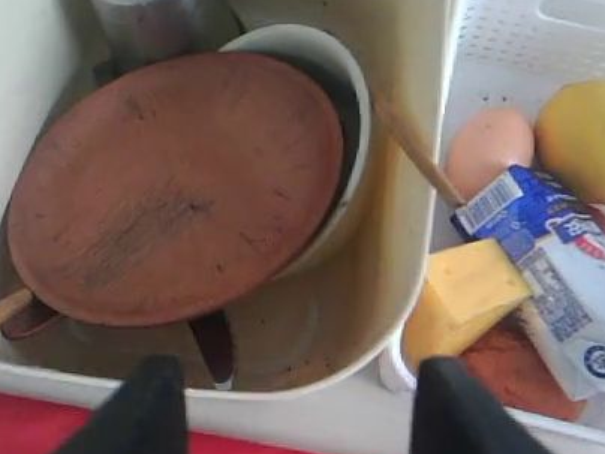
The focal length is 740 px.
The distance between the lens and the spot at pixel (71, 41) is 37 centimeters.
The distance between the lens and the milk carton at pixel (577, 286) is 32 centimeters.
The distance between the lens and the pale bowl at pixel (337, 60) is 31 centimeters.
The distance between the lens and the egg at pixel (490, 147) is 36 centimeters.
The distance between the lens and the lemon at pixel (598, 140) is 35 centimeters.
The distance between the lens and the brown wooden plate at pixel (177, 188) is 32 centimeters.
